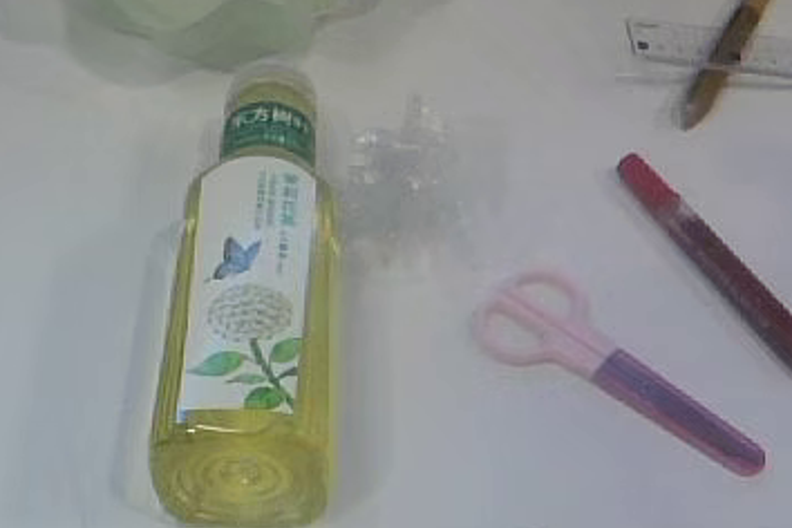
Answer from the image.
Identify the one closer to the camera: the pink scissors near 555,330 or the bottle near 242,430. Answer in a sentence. Between the pink scissors near 555,330 and the bottle near 242,430, the one closer to the camera is the bottle.
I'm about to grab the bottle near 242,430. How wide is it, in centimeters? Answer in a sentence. Side to side, the width of the bottle near 242,430 is about 6cm.
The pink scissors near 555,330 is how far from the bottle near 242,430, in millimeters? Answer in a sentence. The straight-line distance between the bottle near 242,430 and the pink scissors near 555,330 is 164mm.
